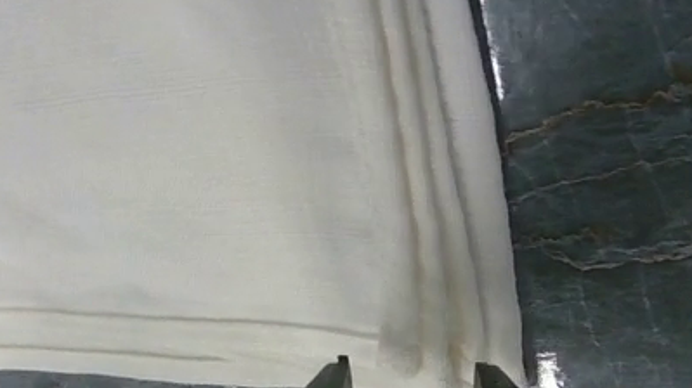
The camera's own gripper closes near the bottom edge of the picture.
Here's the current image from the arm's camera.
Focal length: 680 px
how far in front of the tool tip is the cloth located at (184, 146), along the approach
Roughly 49 mm.

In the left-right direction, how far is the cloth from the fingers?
Looks like 54 mm left.

